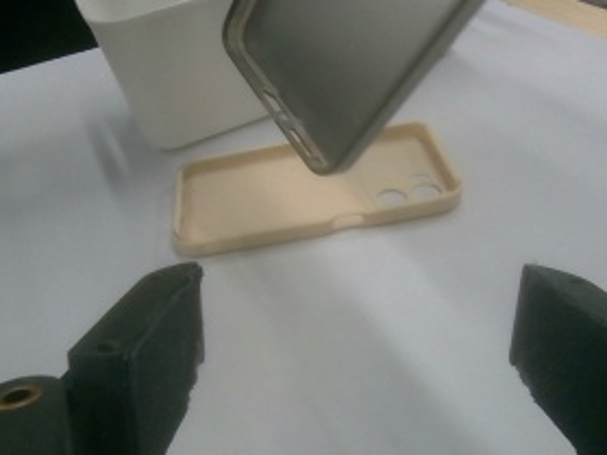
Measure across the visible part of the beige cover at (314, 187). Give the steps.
Actual size ≈ 16.8 cm
Edges: (177, 212), (449, 164)
Apparent size = sqrt((449 - 177)^2 + (212 - 164)^2) = 276 px
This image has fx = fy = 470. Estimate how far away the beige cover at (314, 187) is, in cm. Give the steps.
Depth = focal length * actual size / apparent size = 470 * 16.8 / 276 = 28.6 cm
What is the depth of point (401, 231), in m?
0.26
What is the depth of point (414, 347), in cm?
21.5
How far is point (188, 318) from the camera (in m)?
0.09
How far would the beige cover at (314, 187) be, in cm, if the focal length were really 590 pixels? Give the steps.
Depth = focal length * actual size / apparent size = 590 * 16.8 / 276 = 35.9 cm
